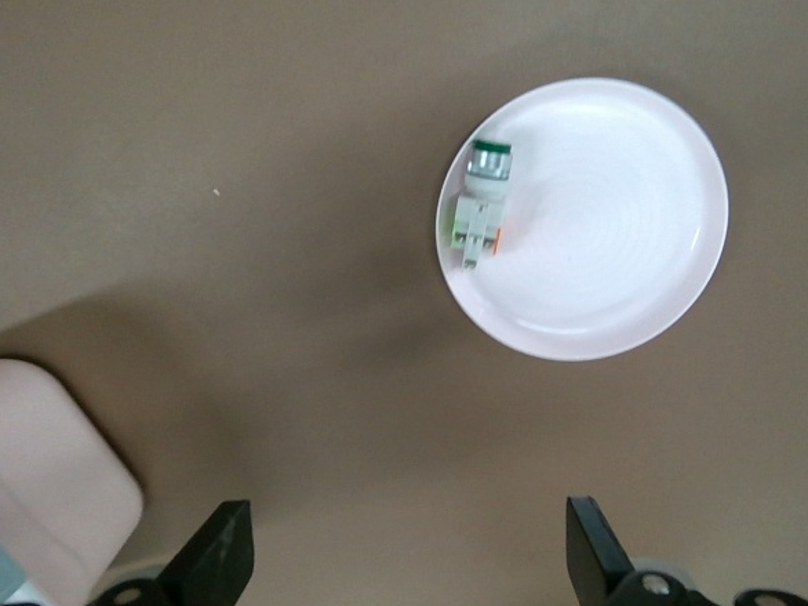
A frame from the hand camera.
Q: Is the gripper currently to the right of the plate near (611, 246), so that it must move left? Reply YES or NO.
A: NO
Q: In the tool frame, what's the up/down move from the current aim to the plate?
A: up: 8.2 cm
Q: In the direction the gripper is pointing, how far off is the plate?
A: 20.7 cm
